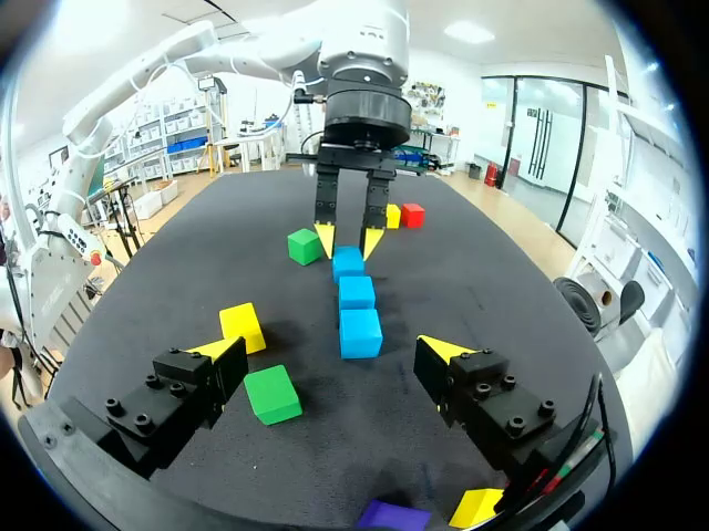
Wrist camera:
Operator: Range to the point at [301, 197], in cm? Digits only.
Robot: 46.1
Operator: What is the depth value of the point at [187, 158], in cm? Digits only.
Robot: 356.9
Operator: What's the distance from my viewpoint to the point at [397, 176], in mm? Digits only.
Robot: 624
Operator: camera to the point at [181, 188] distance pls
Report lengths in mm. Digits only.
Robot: 2954
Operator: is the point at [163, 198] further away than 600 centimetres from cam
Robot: no
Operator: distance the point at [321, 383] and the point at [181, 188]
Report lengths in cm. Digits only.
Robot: 390.5
